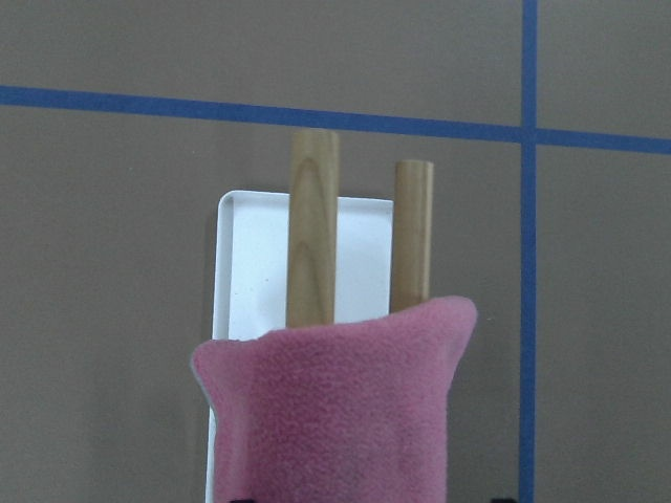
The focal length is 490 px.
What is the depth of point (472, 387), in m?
0.294
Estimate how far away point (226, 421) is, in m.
0.147
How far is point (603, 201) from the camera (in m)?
0.312
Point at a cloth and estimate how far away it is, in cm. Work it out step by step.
Location: (331, 411)
Edge pixels: (216, 437), (446, 399)
Size in the image = sqrt((446 - 216)^2 + (437 - 399)^2) = 233 px
Actual size ≈ 7.1 cm
Depth = focal length * actual size / size in the image = 490 * 7.1 / 233 = 14.9 cm
